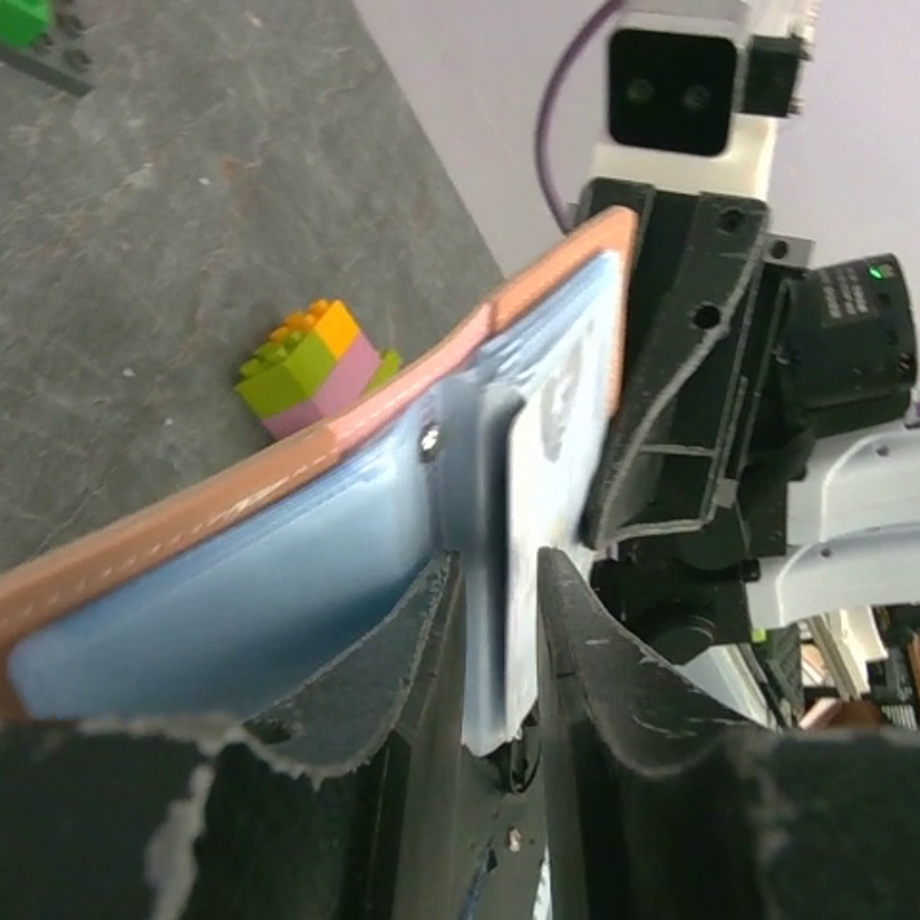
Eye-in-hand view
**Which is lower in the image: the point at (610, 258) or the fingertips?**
the fingertips

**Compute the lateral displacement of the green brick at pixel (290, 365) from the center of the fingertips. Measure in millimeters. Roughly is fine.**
91 mm left

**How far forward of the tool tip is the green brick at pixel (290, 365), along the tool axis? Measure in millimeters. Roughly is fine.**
~179 mm

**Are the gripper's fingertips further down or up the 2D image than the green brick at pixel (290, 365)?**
down

